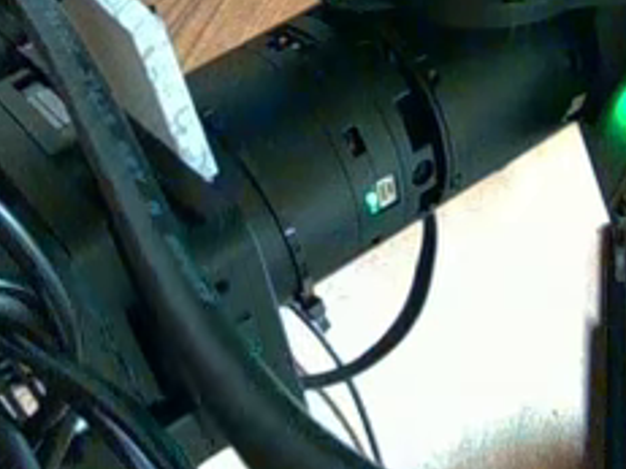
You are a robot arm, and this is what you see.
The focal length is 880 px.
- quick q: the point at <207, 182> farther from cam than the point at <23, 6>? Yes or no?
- yes
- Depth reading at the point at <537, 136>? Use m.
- About 0.208 meters from the camera.
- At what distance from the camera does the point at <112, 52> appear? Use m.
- The point at <112, 52> sits about 0.147 meters away.
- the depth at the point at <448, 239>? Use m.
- Looks like 0.507 meters.
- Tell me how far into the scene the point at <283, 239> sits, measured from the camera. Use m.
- The point at <283, 239> sits about 0.174 meters away.
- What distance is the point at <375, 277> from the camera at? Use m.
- That's 0.444 meters.
